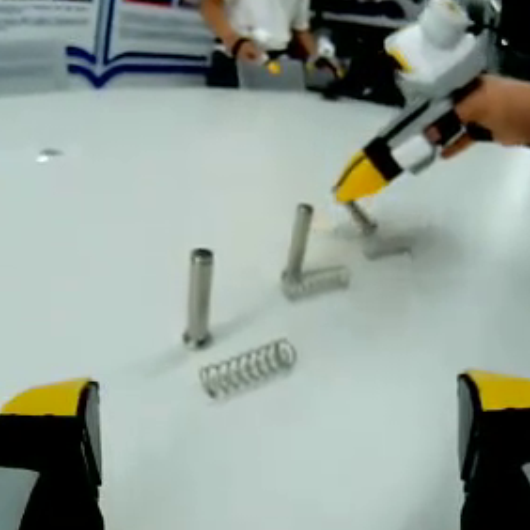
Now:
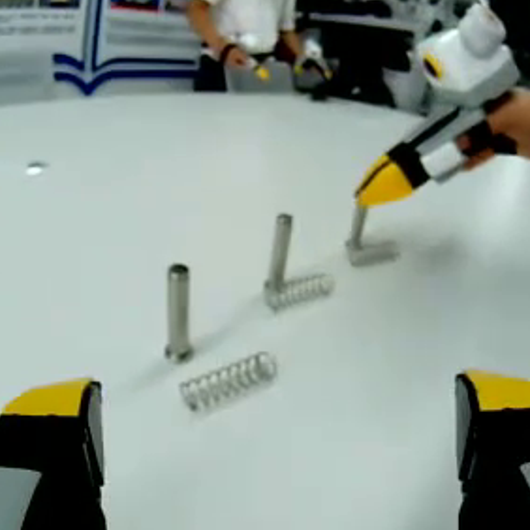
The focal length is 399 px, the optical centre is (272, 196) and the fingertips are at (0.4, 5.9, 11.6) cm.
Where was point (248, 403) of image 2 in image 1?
[266, 390]
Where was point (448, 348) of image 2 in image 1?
[460, 342]
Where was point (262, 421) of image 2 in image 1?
[277, 410]
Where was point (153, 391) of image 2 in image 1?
[171, 377]
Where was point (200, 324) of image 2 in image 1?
[219, 311]
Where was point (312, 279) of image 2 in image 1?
[330, 270]
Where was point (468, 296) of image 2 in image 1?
[481, 291]
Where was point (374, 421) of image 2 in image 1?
[390, 411]
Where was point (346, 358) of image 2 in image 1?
[363, 347]
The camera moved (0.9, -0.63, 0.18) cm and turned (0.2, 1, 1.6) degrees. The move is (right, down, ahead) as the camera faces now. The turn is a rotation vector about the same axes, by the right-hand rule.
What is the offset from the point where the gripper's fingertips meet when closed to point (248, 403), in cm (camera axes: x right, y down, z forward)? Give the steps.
In image 1: (266, 390)
Lens distortion: too large to triangulate
Depth ~ 18.6 cm
Right of the camera ~ -1.2 cm
Down from the camera ~ 10.7 cm
From the fingertips = (right, down, depth) - fingertips = (-1.2, 10.7, 18.6) - (0.4, 5.9, 11.6) = (-1.6, 4.8, 7.0) cm
Between the fingers? no
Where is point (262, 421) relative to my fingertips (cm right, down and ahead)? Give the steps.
In image 1: (277, 410)
Lens distortion: too large to triangulate
Depth ~ 17.5 cm
Right of the camera ~ -0.5 cm
Down from the camera ~ 11.2 cm
From the fingertips = (right, down, depth) - fingertips = (-0.5, 11.2, 17.5) - (0.4, 5.9, 11.6) = (-0.9, 5.3, 5.9) cm
Between the fingers? no
